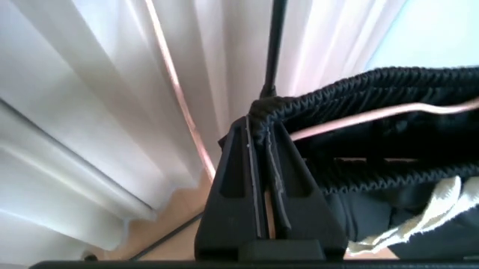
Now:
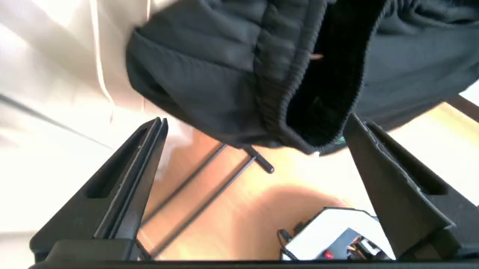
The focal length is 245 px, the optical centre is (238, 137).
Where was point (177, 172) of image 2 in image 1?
[173, 214]
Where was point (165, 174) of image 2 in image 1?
[161, 216]
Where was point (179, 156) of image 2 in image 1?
[179, 197]
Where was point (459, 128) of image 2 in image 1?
out of view
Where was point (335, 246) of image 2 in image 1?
out of view
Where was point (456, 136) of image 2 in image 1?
out of view
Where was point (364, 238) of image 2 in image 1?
out of view
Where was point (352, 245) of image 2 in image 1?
out of view
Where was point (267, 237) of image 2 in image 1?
out of view
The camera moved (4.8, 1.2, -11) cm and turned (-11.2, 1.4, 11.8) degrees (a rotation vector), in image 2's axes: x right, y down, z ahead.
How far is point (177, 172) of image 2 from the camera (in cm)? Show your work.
Same point in image 1: (173, 214)
Lens distortion: small
Corrected for the turn = (173, 214) rotated by (11.2, -1.4, -11.8) degrees = (181, 176)
Disparity in x = 181 - 177 = 4 px, too small to triangulate
Depth by eye ≈ 141.3 cm
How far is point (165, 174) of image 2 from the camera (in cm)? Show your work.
Same point in image 1: (161, 216)
Lens distortion: small
Corrected for the turn = (161, 216) rotated by (11.2, -1.4, -11.8) degrees = (171, 180)
Disparity in x = 171 - 165 = 6 px, too small to triangulate
Depth by eye ≈ 141.6 cm
